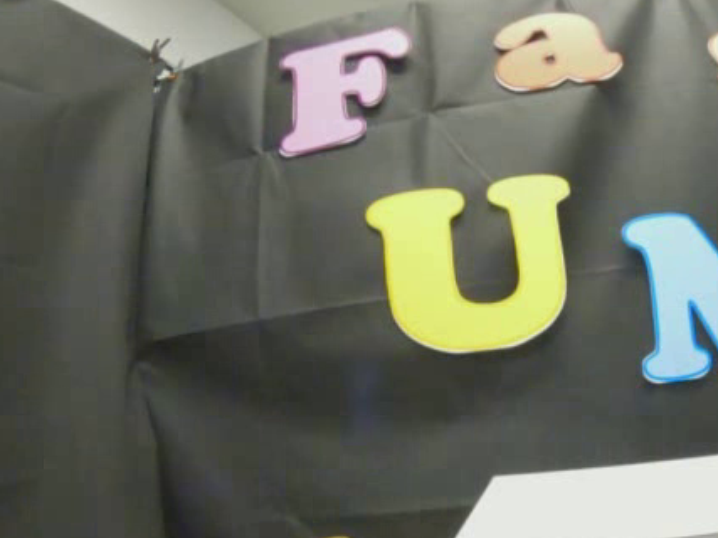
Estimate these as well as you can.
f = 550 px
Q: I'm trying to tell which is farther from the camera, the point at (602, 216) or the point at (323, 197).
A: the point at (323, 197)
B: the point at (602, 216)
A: A
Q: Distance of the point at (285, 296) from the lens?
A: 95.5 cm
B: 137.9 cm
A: A
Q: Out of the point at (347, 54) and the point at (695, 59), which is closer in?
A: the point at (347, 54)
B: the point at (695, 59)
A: B
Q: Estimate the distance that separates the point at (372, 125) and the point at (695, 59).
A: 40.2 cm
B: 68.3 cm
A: B
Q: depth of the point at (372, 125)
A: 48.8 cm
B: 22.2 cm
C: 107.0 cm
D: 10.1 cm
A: C
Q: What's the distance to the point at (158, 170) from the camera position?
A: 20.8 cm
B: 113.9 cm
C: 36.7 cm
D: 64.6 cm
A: B
